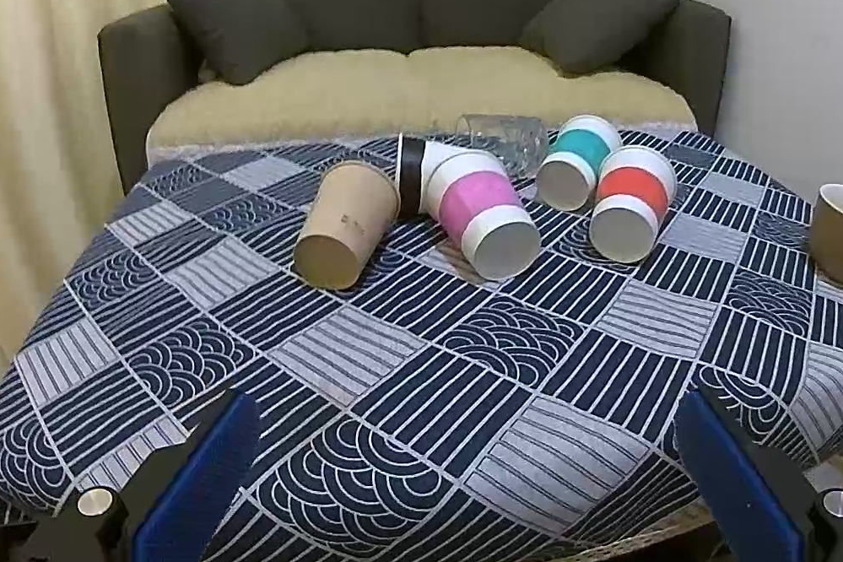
Query: For someone facing the lens head-on, which arm, left or right, would have to reach across their body to touch the teal-banded cup seen at (576, 159)?
Result: right
Query: If a push sent the teal-banded cup seen at (576, 159) sliding away from the black-and-white cup seen at (416, 179), which direction would it head from the camera's viewpoint, left or right?
Result: right
Query: If I drag the pink-banded cup seen at (482, 213) straight toward the red-banded cup seen at (631, 202), which way does it move in the image, right or left?
Result: right
Query: If the robot kept only the right half of the image, would the red-banded cup seen at (631, 202) still be visible?
Result: yes
